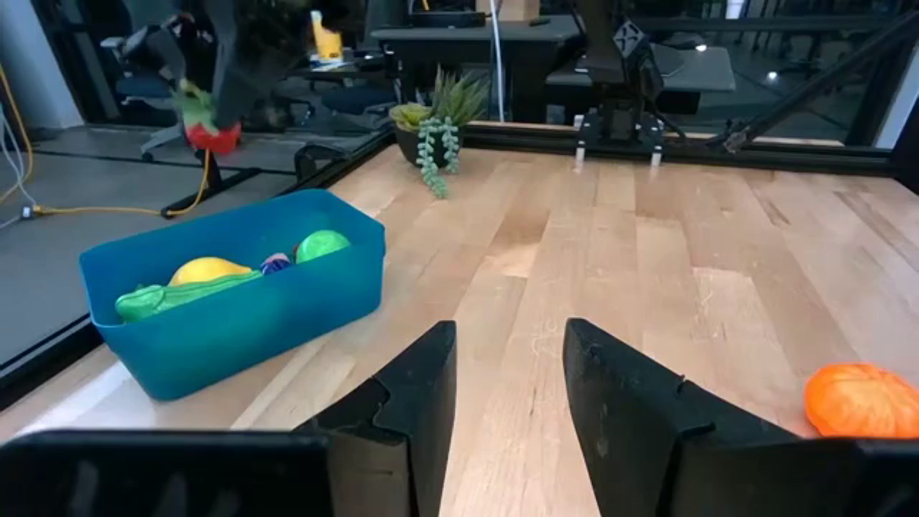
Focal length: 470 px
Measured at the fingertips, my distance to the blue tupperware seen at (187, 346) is ten inches.
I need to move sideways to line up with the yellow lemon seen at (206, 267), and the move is eight inches to the left.
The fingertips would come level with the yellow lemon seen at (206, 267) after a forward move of nine inches.
